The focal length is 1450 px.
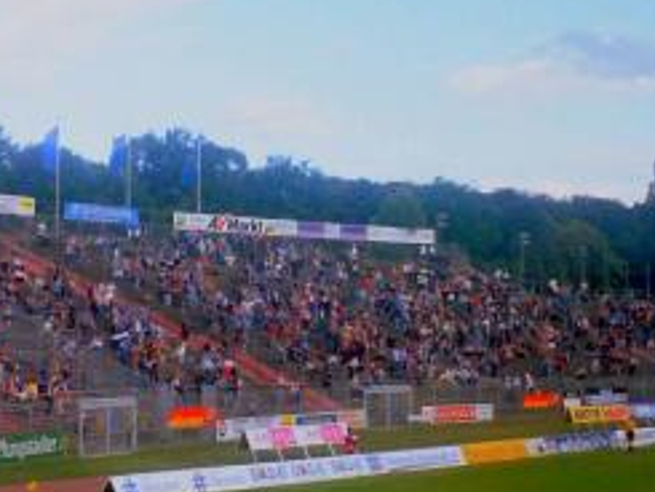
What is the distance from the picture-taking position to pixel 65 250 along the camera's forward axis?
219 feet

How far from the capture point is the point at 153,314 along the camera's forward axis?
65728 mm

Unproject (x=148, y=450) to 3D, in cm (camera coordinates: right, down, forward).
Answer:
(-641, 733, 5140)

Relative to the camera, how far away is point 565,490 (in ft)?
135

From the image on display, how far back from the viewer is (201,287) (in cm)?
7009

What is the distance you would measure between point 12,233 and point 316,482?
2758 cm

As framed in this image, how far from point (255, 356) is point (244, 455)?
55.5 ft

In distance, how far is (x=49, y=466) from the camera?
4603cm

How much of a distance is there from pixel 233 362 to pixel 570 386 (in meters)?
21.5

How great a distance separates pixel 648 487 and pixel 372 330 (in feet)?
109

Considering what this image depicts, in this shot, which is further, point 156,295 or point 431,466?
point 156,295

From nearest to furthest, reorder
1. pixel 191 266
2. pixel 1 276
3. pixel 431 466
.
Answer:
pixel 431 466 → pixel 1 276 → pixel 191 266

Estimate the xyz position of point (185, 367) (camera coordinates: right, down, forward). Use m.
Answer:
(-5.97, 5.13, 60.71)

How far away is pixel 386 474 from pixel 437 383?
2507 centimetres

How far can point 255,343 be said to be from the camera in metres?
67.5

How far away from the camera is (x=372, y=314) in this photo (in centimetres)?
7738

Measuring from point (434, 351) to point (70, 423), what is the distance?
29.6 metres

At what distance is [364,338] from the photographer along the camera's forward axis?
7237cm

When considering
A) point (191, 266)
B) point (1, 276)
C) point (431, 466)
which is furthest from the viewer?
point (191, 266)

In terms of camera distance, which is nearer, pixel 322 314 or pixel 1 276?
pixel 1 276

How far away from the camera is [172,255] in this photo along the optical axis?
7261 cm

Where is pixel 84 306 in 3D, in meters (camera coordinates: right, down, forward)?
(-10.43, 2.58, 61.50)

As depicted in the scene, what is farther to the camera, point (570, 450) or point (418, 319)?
point (418, 319)
